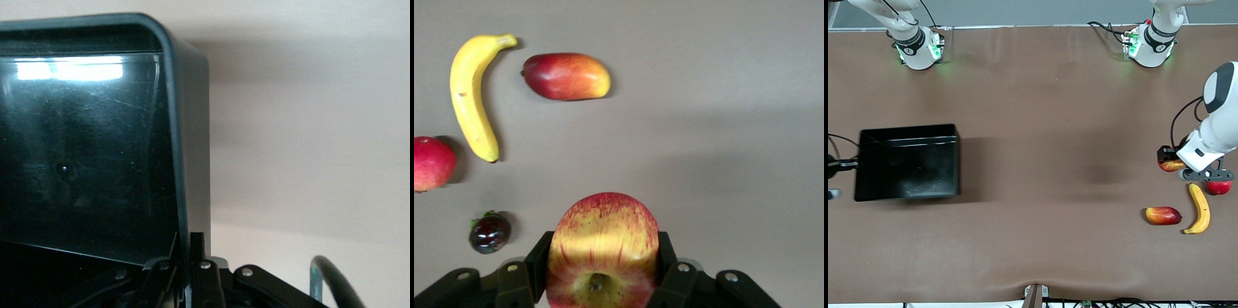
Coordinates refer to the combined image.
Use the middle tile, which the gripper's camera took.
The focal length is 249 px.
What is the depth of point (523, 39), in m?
0.372
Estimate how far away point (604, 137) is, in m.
0.401
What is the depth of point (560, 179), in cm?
41.5
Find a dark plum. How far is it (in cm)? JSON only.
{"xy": [489, 232], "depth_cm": 38.3}
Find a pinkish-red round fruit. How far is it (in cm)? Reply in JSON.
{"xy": [430, 163], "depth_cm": 34.9}
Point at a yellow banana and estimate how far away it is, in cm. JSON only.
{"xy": [467, 90], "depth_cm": 35.4}
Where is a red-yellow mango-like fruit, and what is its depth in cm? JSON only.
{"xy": [567, 75], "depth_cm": 33.2}
